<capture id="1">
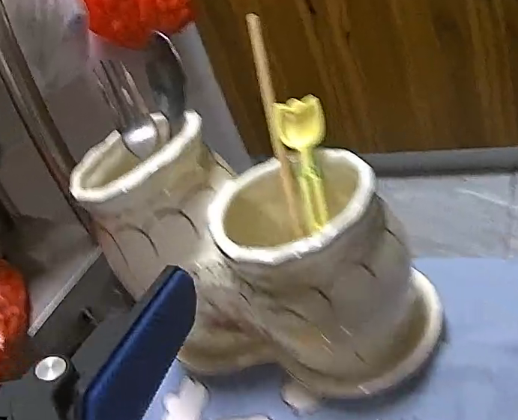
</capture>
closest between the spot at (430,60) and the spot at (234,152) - the spot at (430,60)
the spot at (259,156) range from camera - 142.7 centimeters
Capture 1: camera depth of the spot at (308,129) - 23.4 centimeters
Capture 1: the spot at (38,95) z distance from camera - 50.1 centimeters
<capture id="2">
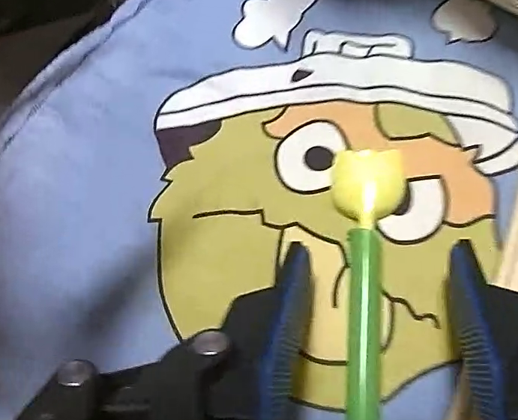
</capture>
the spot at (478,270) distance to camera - 10.2 centimeters
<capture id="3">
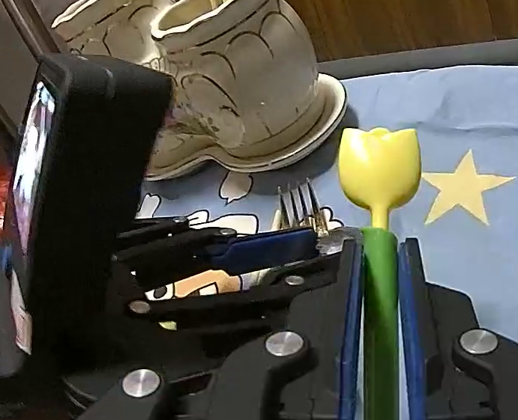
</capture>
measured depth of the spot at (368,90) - 31.7 centimeters
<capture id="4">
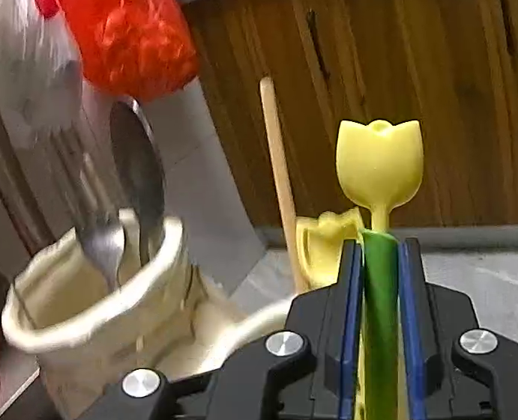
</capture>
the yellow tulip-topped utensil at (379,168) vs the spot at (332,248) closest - the yellow tulip-topped utensil at (379,168)
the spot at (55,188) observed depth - 85.7 centimeters
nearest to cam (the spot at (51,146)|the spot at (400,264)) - the spot at (400,264)
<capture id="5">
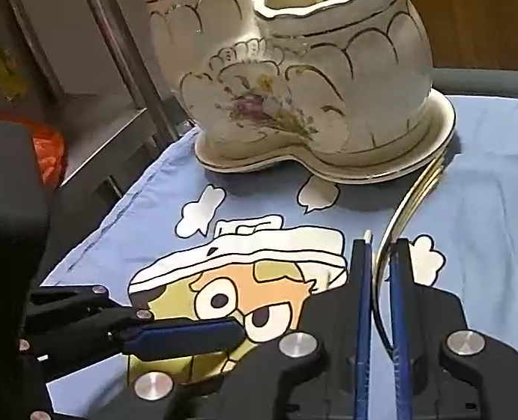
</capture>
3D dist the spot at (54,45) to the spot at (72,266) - 66.0 centimeters
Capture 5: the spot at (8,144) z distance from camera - 11.2 centimeters
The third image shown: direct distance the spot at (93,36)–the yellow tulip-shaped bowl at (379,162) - 22.5 centimeters
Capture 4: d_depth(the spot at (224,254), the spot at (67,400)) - 112.4 centimeters
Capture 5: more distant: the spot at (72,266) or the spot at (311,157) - the spot at (72,266)
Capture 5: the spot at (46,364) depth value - 16.3 centimeters
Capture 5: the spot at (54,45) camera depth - 80.9 centimeters
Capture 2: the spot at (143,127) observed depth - 18.3 centimeters
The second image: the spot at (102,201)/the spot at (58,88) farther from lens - the spot at (58,88)
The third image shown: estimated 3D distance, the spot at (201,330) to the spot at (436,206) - 13.9 centimeters
